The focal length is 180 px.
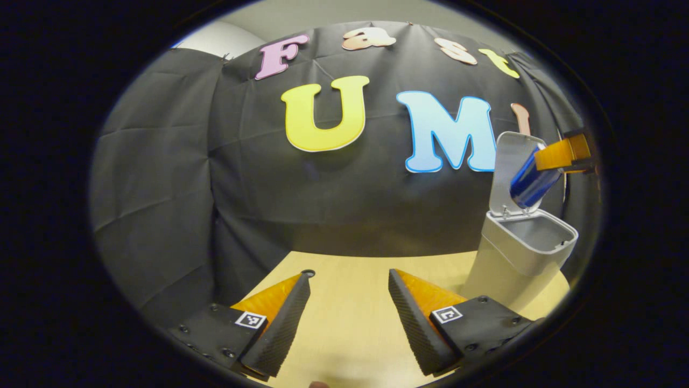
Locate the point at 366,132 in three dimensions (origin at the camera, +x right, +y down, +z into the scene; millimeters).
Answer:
(72, -254, 537)

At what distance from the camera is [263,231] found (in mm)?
714

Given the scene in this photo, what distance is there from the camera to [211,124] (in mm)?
661

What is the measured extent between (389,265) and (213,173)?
977 mm

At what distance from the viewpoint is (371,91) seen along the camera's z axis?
0.502 meters

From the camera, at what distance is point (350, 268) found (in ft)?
1.960

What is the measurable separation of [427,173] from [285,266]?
0.664 metres

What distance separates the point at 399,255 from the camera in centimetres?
61.4

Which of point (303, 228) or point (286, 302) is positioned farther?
point (303, 228)

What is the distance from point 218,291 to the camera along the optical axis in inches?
24.75

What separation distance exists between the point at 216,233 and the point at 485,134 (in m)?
1.313

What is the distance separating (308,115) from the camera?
0.550 m

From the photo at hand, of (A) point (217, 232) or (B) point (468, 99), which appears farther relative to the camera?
(A) point (217, 232)

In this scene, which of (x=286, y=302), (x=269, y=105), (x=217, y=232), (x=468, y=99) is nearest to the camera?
(x=286, y=302)

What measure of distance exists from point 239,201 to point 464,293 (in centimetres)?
93.6

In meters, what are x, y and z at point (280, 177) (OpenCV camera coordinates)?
(-0.254, -0.095, 0.632)

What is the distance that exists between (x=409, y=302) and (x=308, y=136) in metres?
0.605

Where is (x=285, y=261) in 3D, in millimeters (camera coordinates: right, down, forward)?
(-257, 302, 657)

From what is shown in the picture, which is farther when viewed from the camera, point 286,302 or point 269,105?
point 269,105

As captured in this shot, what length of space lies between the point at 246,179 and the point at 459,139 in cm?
86.0

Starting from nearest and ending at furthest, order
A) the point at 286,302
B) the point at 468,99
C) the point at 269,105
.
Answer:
the point at 286,302 → the point at 468,99 → the point at 269,105

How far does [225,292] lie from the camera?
0.667m

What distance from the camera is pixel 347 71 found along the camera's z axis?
1.609 ft
